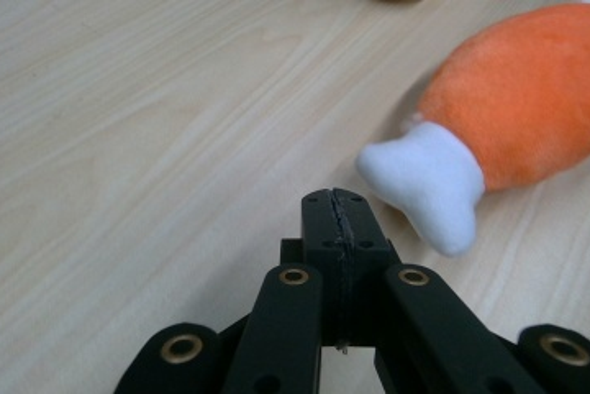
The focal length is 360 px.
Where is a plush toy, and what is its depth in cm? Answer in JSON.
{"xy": [530, 94], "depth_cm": 13.8}
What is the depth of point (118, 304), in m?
0.136
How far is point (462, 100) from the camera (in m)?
0.141
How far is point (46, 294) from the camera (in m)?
0.136
